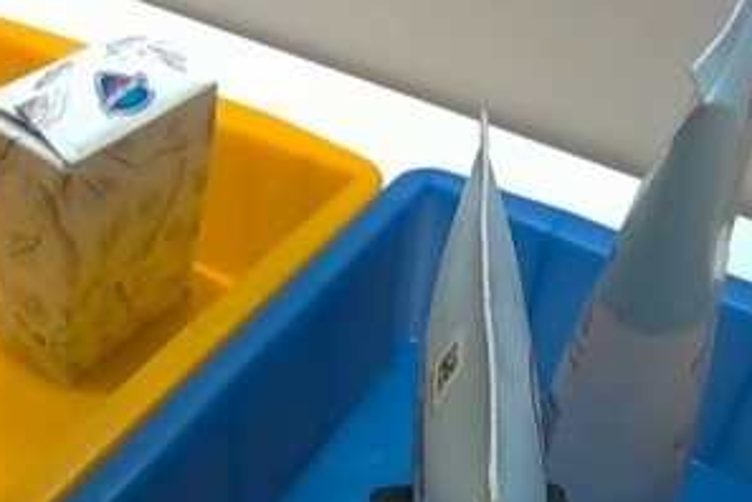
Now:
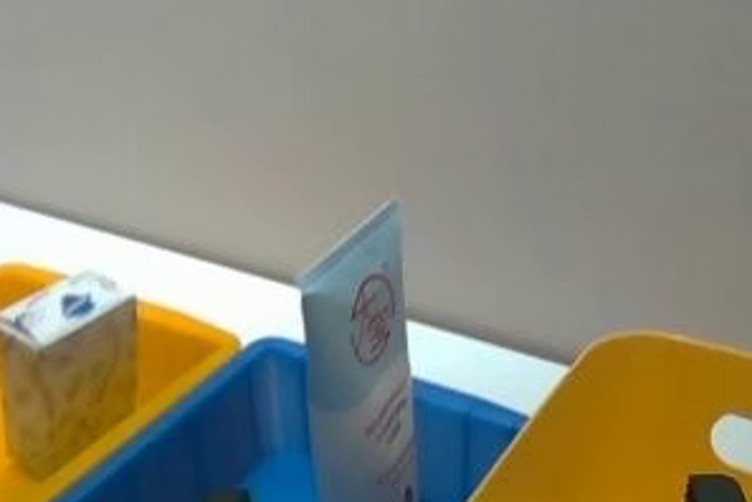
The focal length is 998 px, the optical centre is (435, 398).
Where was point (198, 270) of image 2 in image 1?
[250, 56]
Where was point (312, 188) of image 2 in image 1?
out of view
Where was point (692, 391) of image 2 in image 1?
out of view
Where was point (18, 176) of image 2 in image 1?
out of view
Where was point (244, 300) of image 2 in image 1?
[319, 105]
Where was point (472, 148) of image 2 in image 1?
out of view
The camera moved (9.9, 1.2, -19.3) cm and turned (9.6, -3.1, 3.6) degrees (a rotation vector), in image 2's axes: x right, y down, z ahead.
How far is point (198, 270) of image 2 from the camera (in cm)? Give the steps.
In image 1: (250, 56)
Lens distortion: small
Corrected for the turn = (250, 56) rotated by (-9.6, 3.1, -3.6) degrees = (297, 246)
Parallax in x = 297 - 198 = 99 px
Pixels from centre = 297 - 435 = -138 px
Depth = (focal length * move right - pixels from centre * move ahead) / parallax = (998 * 9.9 - (-138) * (-19.3)) / 99 = (9880.2 - 2663.4) / 99 = 7216.8 / 99 = 72.9 cm
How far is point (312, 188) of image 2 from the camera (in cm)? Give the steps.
In image 1: out of view, so can't triangulate
Depth ~ 66.9 cm
